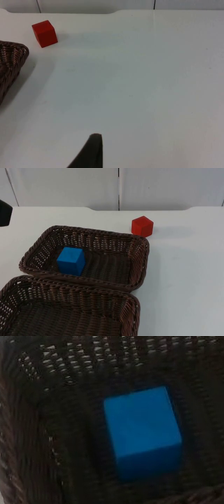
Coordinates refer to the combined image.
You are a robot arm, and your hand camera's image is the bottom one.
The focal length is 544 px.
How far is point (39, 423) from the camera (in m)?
0.45
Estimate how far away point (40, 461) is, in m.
0.42
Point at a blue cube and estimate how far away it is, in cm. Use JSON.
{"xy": [141, 433], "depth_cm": 39.5}
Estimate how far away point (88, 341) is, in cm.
45.6
